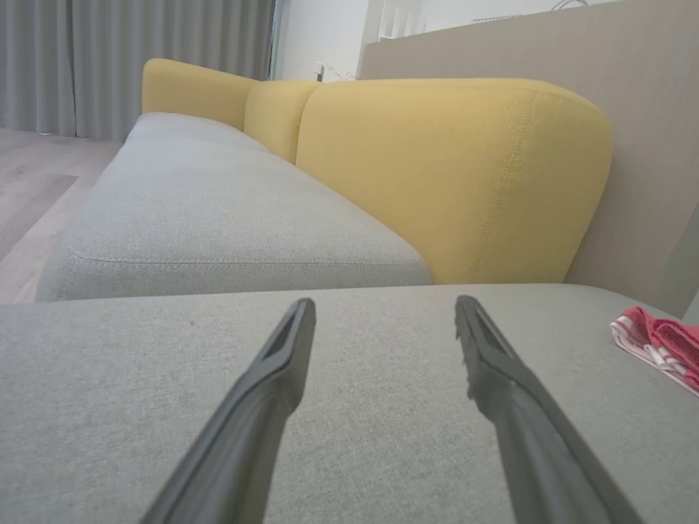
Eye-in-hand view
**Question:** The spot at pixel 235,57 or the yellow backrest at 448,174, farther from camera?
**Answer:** The spot at pixel 235,57

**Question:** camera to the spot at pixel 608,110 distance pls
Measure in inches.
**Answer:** 27.3 in

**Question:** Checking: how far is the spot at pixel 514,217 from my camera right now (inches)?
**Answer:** 23.5 in

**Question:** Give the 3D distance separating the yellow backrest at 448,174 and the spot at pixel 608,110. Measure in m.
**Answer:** 0.380 m

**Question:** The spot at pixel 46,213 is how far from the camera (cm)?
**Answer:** 139.2 cm

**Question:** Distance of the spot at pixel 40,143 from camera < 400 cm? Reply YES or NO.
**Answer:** YES

